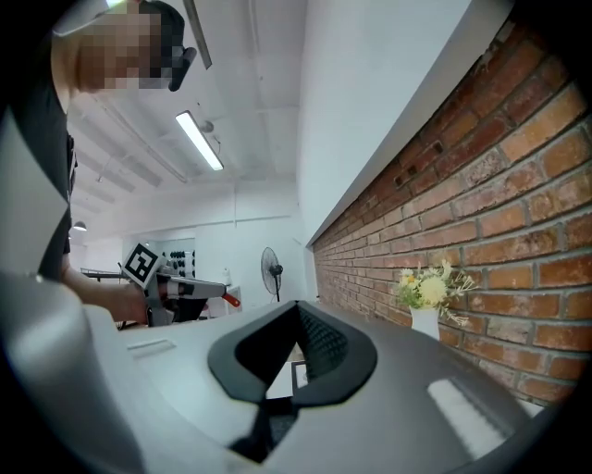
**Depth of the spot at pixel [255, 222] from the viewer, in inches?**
114.0 inches

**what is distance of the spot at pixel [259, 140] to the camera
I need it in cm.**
213.1 centimeters

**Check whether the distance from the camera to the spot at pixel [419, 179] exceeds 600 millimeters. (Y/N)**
N

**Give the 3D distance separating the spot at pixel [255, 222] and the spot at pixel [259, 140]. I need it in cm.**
161.8 centimeters

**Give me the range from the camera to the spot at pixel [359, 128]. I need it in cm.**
40.4 centimeters

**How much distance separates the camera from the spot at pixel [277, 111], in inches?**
62.4 inches

